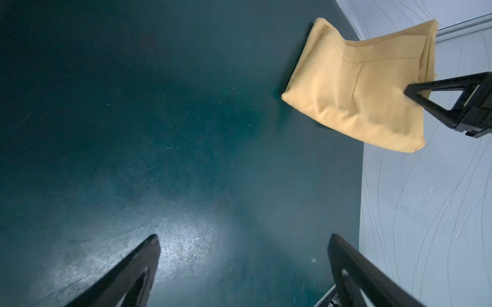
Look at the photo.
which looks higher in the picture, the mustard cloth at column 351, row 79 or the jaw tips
the mustard cloth at column 351, row 79
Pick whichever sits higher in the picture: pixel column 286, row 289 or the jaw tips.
the jaw tips
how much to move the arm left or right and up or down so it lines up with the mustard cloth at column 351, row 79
206 millimeters right and 51 millimeters up
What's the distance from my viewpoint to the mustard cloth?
320 millimeters
